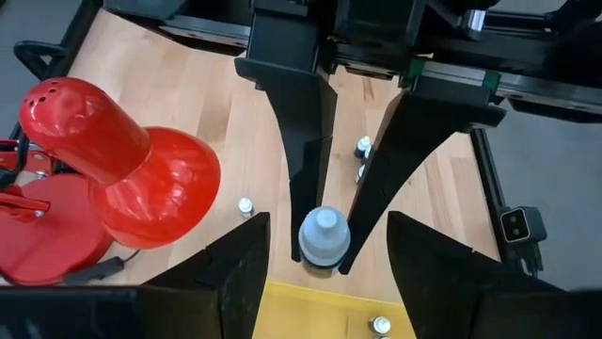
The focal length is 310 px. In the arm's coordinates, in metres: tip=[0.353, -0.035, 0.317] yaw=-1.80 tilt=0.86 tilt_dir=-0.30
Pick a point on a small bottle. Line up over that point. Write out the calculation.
Small bottle: pixel (324, 235)
Spot straight below the gripper: (332, 225)
Error right in the image ≈ -0.003 m
Error up in the image ≈ -0.006 m
Image right, in the arm's axes = (cos(yaw), sin(yaw)) = (cos(-1.80), sin(-1.80)) = (-0.227, -0.974)
Image up, in the arm's axes = (-sin(yaw), cos(yaw)) = (0.974, -0.227)
Move = error right × image right + error up × image up = -0.003 × (-0.227, -0.974) + (-0.006) × (0.974, -0.227) = (-0.005, 0.004) m
Goal = tip + move = (0.353, -0.035) + (-0.005, 0.004) = (0.348, -0.031) m
Distance to move = √((-0.005)² + 0.004²) = 0.006 m
Lined up before moving (within 0.02 m)? 0.006 < 0.02, so yes
